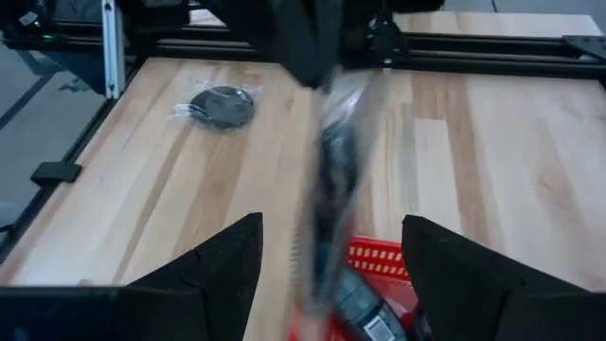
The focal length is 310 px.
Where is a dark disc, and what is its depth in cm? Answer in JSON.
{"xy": [223, 103], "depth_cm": 44.8}
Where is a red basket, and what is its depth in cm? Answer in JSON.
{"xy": [375, 255], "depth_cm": 28.2}
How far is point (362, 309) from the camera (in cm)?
25.4
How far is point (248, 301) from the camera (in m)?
0.089
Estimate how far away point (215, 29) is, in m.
0.545
